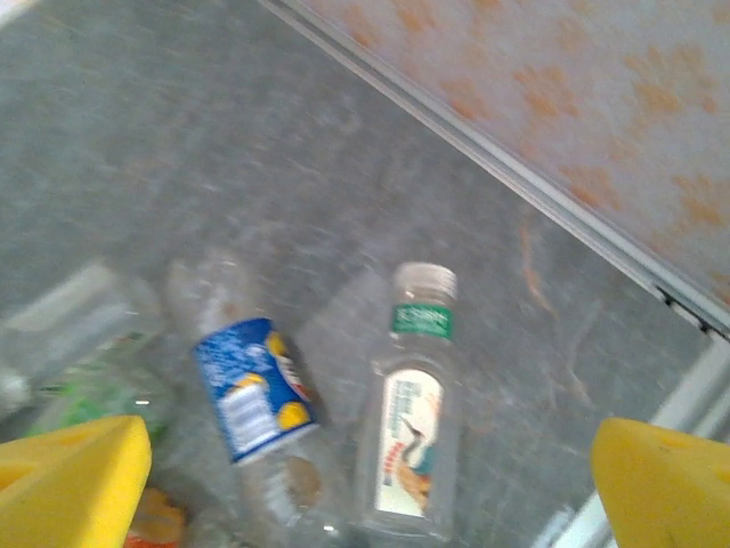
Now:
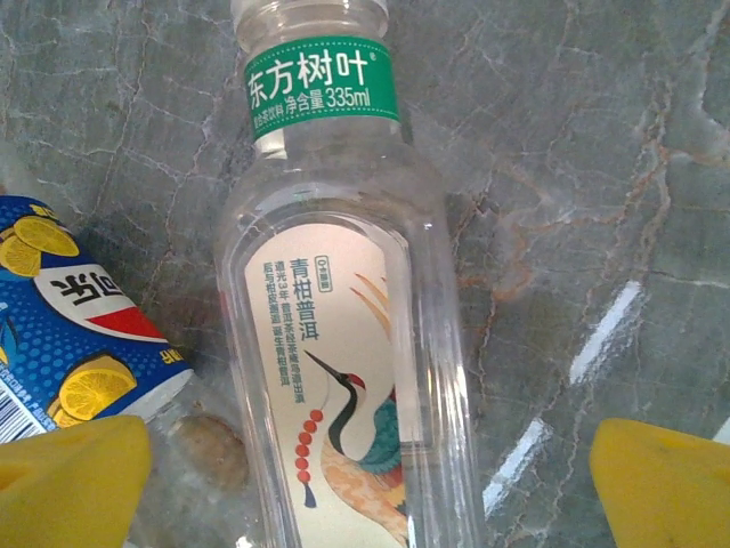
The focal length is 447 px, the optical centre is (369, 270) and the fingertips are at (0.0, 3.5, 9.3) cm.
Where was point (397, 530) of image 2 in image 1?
[420, 503]
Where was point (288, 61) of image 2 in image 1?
[416, 308]
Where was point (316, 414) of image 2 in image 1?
[399, 444]
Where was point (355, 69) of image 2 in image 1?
[440, 318]
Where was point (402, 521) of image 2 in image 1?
[424, 499]
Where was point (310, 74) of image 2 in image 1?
[424, 316]
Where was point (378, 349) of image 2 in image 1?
[432, 424]
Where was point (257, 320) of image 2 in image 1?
[386, 400]
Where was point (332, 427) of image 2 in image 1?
[405, 451]
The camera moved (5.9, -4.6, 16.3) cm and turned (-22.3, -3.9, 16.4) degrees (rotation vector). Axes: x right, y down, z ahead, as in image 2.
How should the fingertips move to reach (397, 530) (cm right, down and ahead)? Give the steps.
Same point in image 1: (420, 503)
Lens distortion: small
Without the rotation = (420, 503) rotated by (22.3, 3.9, -16.4) degrees = (479, 290)
Disparity in y = 290 − 530 = -240 px
Pixels from centre = 290 − 270 = 20 px
Depth = (focal length × move down − pixels from centre × move ahead) / disparity = (447 × (-4.6) − 20 × 16.3) / (-240) = (-2056.2 − 326) / (-240) = -2382.2 / (-240) = 9.9 cm
Right of the camera = (x − centre x) × depth / focal length = (397 − 369) × 9.9 / 447 = 0.6 cm
Down from the camera = (y − centre y) × depth / focal length = (530 − 270) × 9.9 / 447 = 5.8 cm
Offset = (right, down, depth) − fingertips = (0.6, 5.8, 9.9) − (0.0, 3.5, 9.3) = (0.6, 2.3, 0.6) cm
Would closing now pinch that exact spot? no
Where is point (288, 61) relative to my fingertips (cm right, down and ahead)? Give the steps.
Same point in image 1: (416, 308)
Lens distortion: small
Without the rotation = (416, 308) rotated by (22.3, 3.9, -16.4) degrees = (434, 111)
Disparity in x = 434 − 288 = 146 px
Pixels from centre = 434 − 369 = 65 px
Depth = (focal length × move right − pixels from centre × move ahead) / disparity = (447 × 5.9 − 65 × 16.3) / 146 = (2637.3 − 1059.5) / 146 = 1577.8 / 146 = 10.8 cm
Right of the camera = (x − centre x) × depth / focal length = (288 − 369) × 10.8 / 447 = -2.0 cm
Down from the camera = (y − centre y) × depth / focal length = (61 − 270) × 10.8 / 447 = -5.0 cm
Offset = (right, down, depth) − fingertips = (-2.0, -5.0, 10.8) − (0.0, 3.5, 9.3) = (-2.0, -8.5, 1.5) cm
Would closing now pinch that exact spot? no
